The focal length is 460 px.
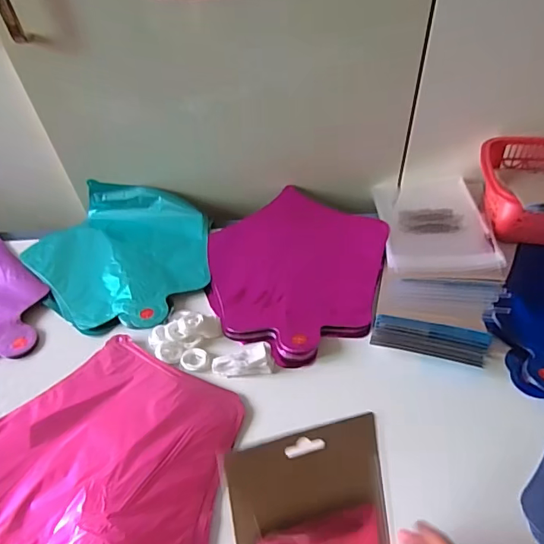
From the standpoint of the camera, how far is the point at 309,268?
0.55 meters

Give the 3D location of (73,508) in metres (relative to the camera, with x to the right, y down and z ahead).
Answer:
(-0.173, 0.207, 0.378)

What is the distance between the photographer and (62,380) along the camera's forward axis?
47.6 centimetres

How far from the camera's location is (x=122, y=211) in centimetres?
66.9

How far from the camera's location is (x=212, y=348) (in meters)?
0.49

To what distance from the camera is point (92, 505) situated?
0.38 meters

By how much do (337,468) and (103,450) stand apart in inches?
9.26

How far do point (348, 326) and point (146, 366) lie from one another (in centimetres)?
22.3

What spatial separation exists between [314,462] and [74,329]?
0.35 m

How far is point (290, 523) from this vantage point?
0.944 ft

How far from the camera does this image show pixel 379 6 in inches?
26.52

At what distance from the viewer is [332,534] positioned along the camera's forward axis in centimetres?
29.8

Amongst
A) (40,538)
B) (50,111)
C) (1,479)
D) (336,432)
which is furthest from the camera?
(50,111)

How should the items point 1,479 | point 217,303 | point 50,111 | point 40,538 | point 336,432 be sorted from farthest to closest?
point 50,111 → point 217,303 → point 1,479 → point 40,538 → point 336,432

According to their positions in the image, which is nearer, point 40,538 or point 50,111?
point 40,538

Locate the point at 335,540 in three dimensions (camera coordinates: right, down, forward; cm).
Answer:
(4.4, 18.7, 29.9)

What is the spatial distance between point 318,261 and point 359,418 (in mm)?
271

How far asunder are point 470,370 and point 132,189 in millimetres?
500

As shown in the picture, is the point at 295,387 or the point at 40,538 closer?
the point at 40,538

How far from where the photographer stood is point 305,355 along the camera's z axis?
47.5cm

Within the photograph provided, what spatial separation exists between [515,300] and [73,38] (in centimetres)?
57.1

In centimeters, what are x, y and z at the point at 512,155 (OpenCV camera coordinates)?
(32.3, -15.2, 62.9)

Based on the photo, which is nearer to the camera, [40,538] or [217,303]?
[40,538]
